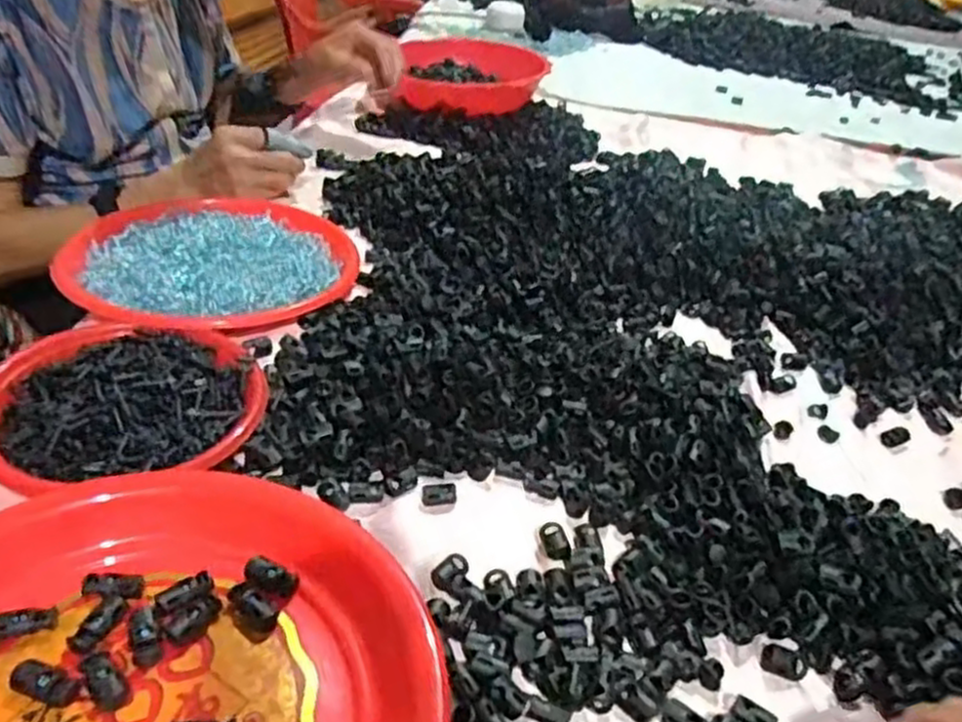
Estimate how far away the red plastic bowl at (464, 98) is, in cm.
102.0
